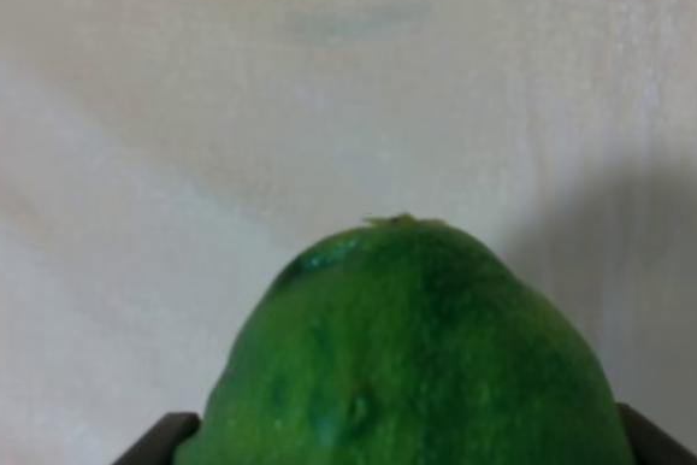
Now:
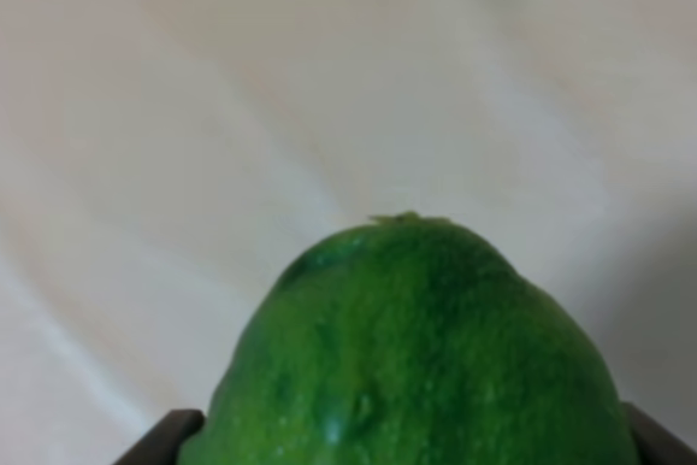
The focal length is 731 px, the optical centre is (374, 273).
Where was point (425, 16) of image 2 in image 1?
out of view
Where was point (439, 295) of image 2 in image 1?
moved
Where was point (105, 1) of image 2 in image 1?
out of view
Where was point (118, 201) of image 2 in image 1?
out of view
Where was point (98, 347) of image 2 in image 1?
out of view
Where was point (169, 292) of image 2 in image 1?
out of view
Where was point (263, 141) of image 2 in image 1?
out of view
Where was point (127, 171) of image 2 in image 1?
out of view
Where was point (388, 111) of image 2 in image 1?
out of view
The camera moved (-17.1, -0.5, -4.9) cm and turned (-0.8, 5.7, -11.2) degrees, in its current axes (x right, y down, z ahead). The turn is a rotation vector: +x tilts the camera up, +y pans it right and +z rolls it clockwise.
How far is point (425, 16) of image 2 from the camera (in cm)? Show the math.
Same point in image 1: out of view, so can't triangulate
Depth ≈ 21.3 cm
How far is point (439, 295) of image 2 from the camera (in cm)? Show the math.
Same point in image 1: it moved, so can't triangulate
Depth ≈ 8.7 cm
